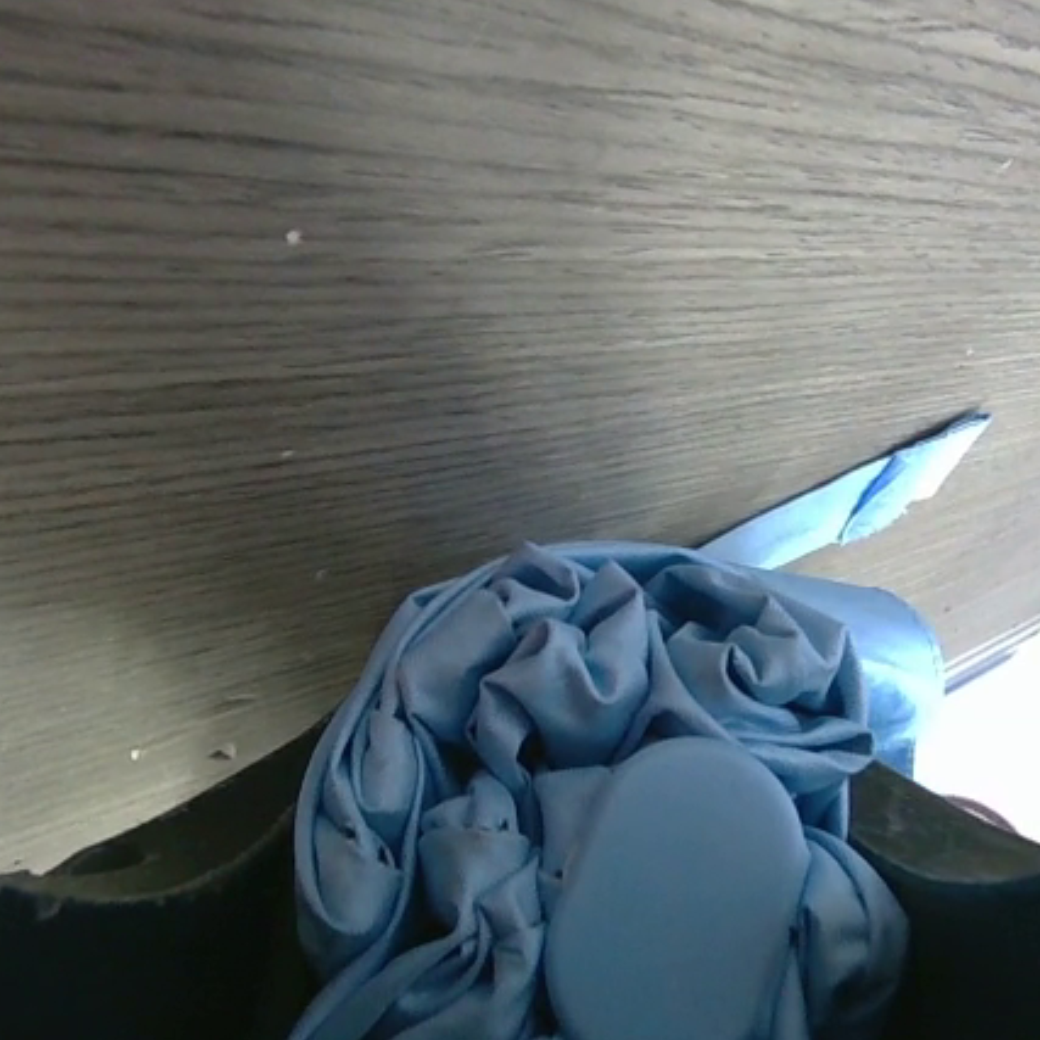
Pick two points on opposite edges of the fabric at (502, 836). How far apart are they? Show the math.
Real span ≈ 4.7 cm
Endpoints: (299, 818), (871, 870)
Span in the image = √((871 − 299)² + (870 − 818)²) = 574 px
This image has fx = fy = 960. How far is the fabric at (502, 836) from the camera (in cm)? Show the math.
Depth = focal length × real span ÷ span in the image = 960 × 4.7 ÷ 574 = 7.9 cm
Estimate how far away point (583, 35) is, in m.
0.08
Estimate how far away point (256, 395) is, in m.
0.09
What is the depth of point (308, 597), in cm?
11.9
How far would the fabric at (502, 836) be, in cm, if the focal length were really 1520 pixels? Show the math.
Depth = focal length × real span ÷ span in the image = 1520 × 4.7 ÷ 574 = 12.4 cm
